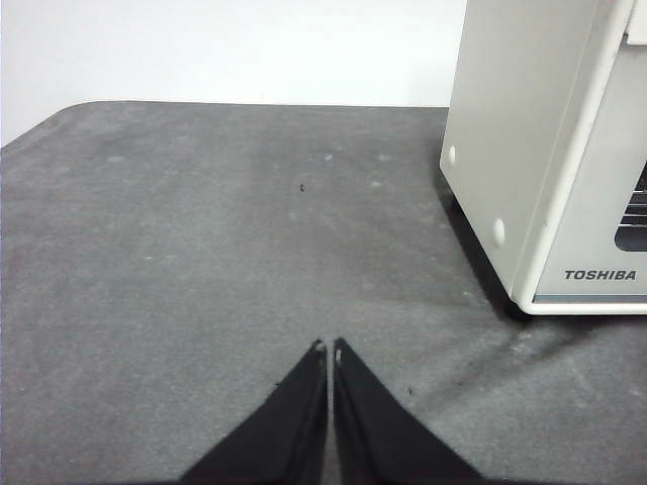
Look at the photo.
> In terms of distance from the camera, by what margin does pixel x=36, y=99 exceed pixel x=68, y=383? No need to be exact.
Around 42 centimeters.
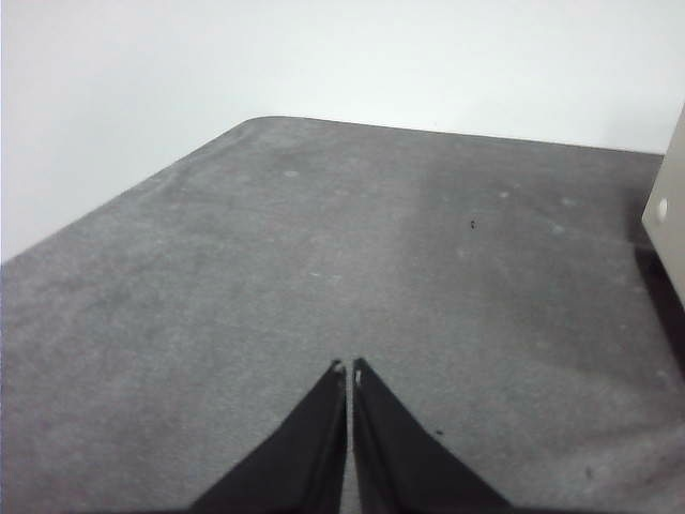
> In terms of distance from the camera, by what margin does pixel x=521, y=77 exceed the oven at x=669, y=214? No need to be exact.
Around 28 centimeters.
